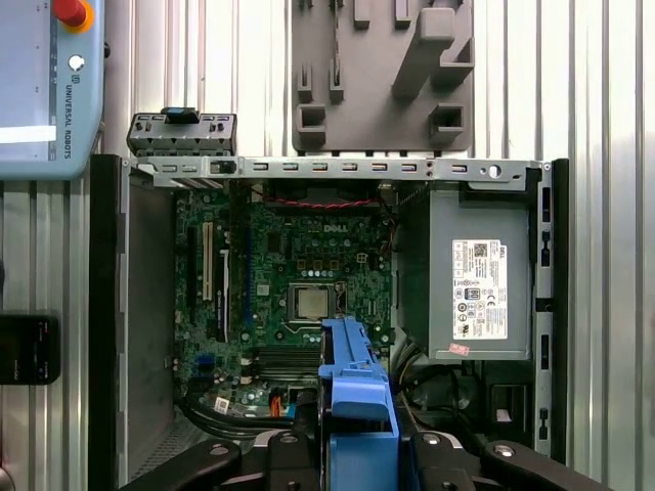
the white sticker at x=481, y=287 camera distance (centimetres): 31
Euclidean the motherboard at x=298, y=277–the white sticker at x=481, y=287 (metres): 0.21
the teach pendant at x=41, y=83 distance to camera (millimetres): 439
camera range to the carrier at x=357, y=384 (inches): 5
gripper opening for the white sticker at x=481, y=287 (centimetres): 4
